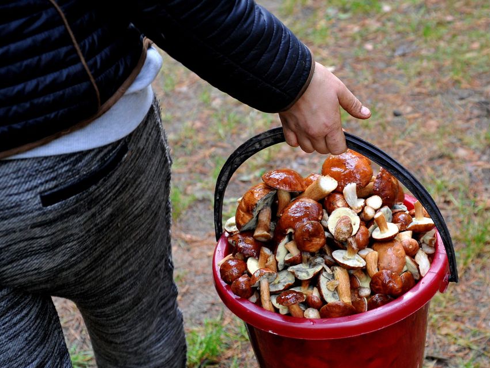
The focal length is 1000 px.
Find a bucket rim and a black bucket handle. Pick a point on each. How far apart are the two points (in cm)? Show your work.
Bucket rim: pixel (334, 323), depth ≈ 123.0 cm
Black bucket handle: pixel (361, 149), depth ≈ 125.3 cm
Difference in the image plane ≈ 21.8 cm
Depth difference = 125.3 - 123.0 = 2.3 cm
Straight-line distance = √(difference in the image plane² + depth difference²) = √(21.8² + 2.3²) = 21.9 cm
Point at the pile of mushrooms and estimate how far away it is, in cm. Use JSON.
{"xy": [326, 240], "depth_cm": 131.3}
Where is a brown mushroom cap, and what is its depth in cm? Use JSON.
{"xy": [348, 168], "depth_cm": 135.7}
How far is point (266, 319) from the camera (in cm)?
126.1
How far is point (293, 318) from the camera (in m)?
1.253
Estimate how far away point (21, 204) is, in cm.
104.8
